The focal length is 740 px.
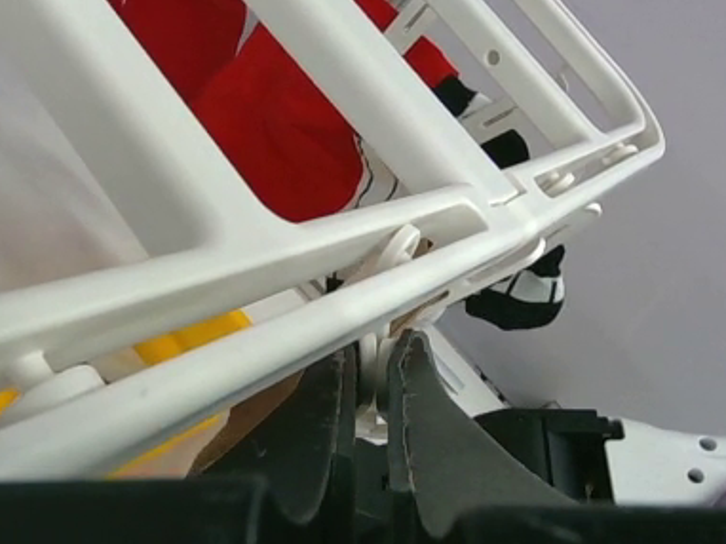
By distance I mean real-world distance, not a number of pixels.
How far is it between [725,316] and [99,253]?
21.51 inches

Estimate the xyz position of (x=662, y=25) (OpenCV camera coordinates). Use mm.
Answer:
(236, -195, 587)

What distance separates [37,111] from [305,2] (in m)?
0.547

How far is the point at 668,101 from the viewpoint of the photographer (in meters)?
0.612

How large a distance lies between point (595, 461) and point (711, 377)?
44.3 centimetres

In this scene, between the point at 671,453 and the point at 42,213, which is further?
the point at 42,213

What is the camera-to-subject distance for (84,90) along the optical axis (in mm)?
110

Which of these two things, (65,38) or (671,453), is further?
(671,453)

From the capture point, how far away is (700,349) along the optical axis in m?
0.702

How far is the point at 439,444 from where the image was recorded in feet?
0.293

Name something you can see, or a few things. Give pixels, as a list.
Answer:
- white plastic drying-frame hanger (57,10)

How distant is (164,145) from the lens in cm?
10.8

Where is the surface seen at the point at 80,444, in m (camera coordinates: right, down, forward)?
(-0.028, 0.017, 0.073)

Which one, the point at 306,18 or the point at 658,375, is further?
the point at 658,375

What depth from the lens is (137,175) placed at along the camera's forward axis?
11.0 centimetres

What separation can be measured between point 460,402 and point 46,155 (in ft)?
1.457

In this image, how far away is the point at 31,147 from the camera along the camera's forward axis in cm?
61.4

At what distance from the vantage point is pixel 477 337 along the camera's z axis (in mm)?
805
